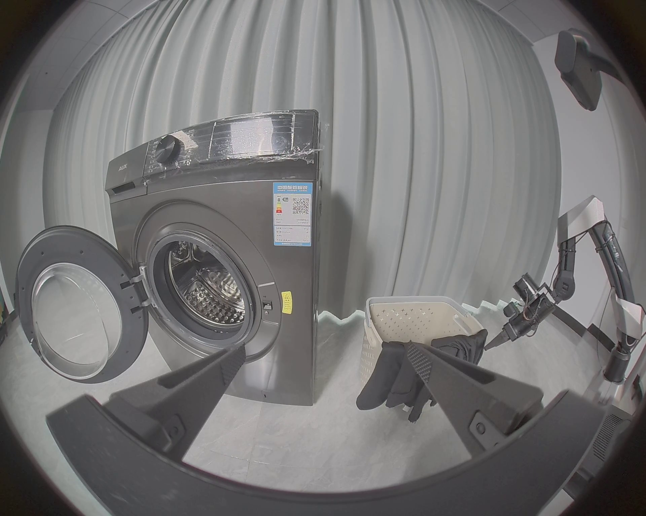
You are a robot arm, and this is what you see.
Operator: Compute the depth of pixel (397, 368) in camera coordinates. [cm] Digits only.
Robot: 37.0
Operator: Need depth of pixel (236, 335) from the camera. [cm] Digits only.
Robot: 39.7
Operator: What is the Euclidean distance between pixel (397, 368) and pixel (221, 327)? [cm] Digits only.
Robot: 51.5
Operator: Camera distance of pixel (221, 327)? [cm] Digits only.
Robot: 47.6
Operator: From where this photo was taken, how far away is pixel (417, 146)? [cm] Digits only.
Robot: 71.9
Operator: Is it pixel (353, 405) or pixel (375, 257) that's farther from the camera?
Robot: pixel (375, 257)
